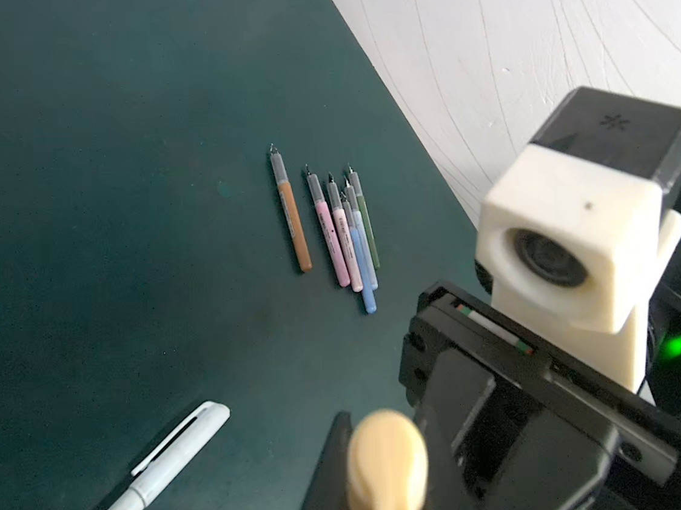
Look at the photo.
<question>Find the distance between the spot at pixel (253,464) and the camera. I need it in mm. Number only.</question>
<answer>276</answer>
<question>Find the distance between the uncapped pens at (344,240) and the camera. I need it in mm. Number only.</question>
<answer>402</answer>
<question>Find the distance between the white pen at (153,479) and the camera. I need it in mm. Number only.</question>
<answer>85</answer>
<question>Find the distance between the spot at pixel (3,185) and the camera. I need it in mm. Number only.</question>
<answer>247</answer>
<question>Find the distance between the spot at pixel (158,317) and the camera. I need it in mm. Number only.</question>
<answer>273</answer>
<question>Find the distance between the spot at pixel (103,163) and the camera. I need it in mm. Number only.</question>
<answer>288</answer>
